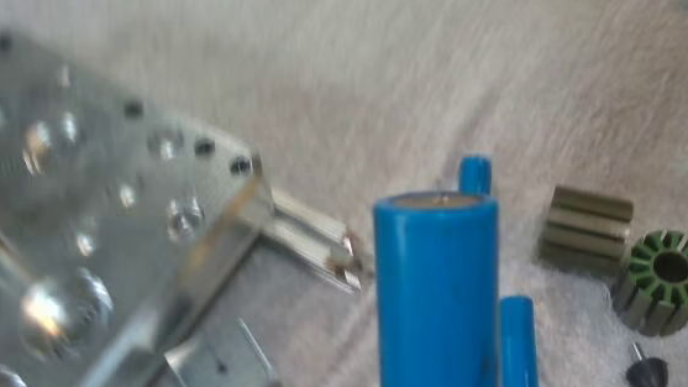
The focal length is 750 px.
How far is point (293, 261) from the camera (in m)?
0.410
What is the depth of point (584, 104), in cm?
45.1
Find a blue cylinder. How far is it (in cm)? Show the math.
Location: (435, 238)
Endpoints: (379, 352), (494, 352)
Span in the image = 494 - 379 = 115 px
Real span ≈ 1.4 cm
Depth = focal length * real span / span in the image = 750 * 1.4 / 115 = 9.1 cm
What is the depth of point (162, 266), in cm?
34.8
